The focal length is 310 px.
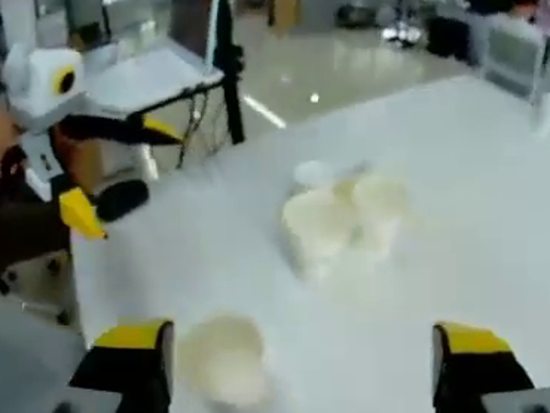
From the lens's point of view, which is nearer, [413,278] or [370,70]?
[413,278]

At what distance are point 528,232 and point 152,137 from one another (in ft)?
1.762

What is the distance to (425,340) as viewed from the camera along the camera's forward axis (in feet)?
0.934

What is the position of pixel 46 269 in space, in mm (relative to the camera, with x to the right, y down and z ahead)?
(-1235, 357, 1349)

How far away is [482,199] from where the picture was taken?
1.417ft

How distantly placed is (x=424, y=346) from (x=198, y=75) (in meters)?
0.507

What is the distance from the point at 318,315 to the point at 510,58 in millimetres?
2238

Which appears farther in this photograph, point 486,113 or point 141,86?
point 486,113

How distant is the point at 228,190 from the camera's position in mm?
500

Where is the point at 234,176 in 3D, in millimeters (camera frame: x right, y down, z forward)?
(-69, -51, 528)

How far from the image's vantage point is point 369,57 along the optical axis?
12.022 feet

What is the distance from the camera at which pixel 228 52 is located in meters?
0.598

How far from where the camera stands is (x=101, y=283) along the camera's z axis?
1.231 feet

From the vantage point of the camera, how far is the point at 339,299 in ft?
1.115

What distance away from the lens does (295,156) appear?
1.823 feet

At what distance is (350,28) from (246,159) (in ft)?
17.736

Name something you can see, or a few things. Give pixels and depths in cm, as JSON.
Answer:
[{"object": "stand", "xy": [143, 72], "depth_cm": 55.2}, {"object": "lone cup", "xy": [223, 361], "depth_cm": 21.1}]
